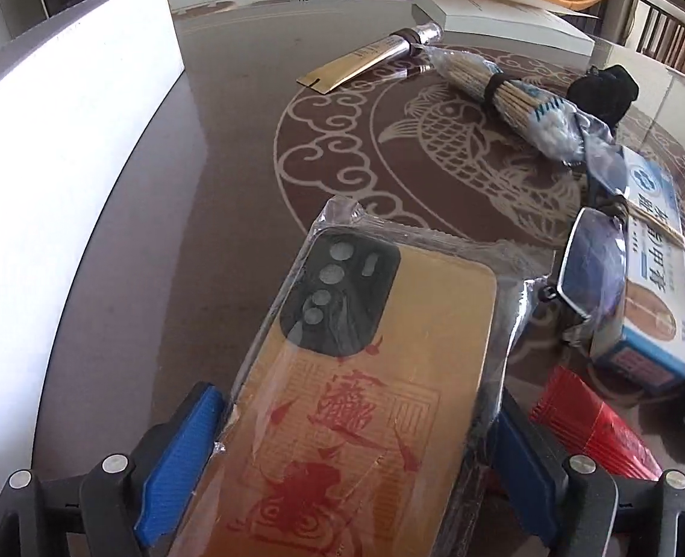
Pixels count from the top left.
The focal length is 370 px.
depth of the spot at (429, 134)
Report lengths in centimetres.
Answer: 20.5 centimetres
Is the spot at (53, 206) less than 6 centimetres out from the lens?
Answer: nope
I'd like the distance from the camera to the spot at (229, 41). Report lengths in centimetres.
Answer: 31.8 centimetres
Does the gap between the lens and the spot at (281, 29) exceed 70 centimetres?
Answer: nope
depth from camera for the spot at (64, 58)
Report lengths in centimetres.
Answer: 12.1 centimetres
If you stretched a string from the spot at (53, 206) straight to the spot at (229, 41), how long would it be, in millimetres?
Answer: 282 millimetres
